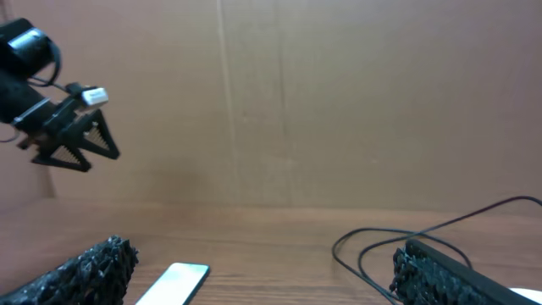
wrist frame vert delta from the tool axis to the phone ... Down 29.5 cm.
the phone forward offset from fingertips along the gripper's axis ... 22.0 cm.
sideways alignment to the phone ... Left 14.6 cm.
